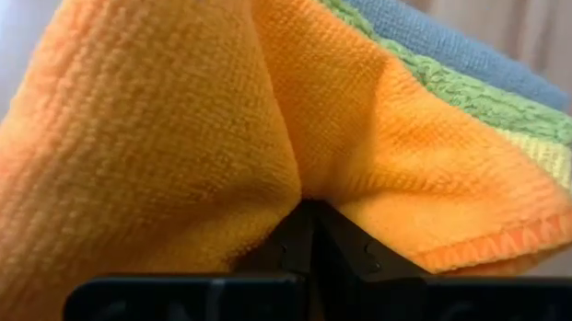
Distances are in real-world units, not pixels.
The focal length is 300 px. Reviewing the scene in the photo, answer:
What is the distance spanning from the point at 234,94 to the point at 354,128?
0.046m

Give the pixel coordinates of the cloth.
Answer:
(297,170)

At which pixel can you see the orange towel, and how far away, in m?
(177, 133), 0.070 m

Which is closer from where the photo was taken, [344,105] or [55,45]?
[55,45]

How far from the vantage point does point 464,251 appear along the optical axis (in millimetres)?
90

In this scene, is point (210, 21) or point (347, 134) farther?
point (347, 134)

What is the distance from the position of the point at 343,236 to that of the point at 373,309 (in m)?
0.025

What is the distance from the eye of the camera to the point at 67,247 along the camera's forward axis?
6.5 cm

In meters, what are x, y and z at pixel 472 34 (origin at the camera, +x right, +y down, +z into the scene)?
(0.078, -0.052, 0.123)

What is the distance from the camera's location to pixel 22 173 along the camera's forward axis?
0.194ft

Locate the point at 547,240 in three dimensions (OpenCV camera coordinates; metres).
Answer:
(0.077, 0.024, 0.086)

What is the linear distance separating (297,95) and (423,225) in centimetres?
5.8

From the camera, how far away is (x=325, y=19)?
0.312 feet

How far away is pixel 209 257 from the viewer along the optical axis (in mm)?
79

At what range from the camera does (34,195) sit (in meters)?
0.061

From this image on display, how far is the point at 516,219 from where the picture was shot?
8.7 cm

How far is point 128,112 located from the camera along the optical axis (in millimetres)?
63

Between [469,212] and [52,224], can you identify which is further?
[469,212]
